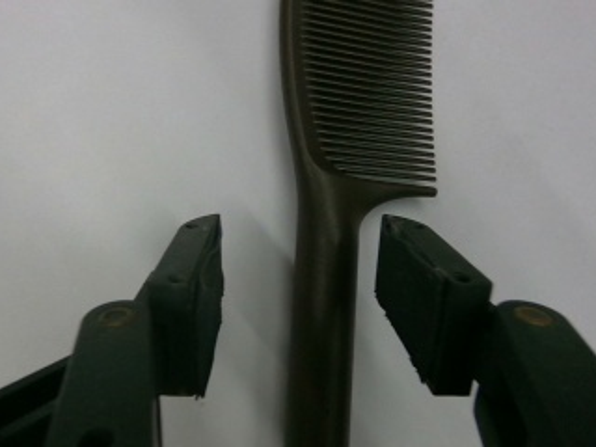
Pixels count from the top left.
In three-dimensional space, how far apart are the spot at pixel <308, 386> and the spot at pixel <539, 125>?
Roughly 11.9 centimetres in a straight line.
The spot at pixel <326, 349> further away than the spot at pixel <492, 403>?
Yes
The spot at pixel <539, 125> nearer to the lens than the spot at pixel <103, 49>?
No
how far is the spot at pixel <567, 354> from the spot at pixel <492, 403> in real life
I'd say 1.5 centimetres.
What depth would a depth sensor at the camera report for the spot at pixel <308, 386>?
I'd estimate 11.2 centimetres.
